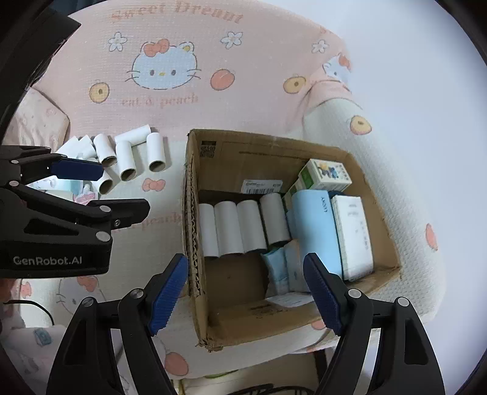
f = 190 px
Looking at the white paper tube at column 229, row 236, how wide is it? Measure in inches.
1.5 in
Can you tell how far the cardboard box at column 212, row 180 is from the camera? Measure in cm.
30.9 cm
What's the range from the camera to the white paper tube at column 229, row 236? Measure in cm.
30.4 cm
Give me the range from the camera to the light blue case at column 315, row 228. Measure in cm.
26.2 cm
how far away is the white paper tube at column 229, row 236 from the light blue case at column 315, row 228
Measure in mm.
138 mm
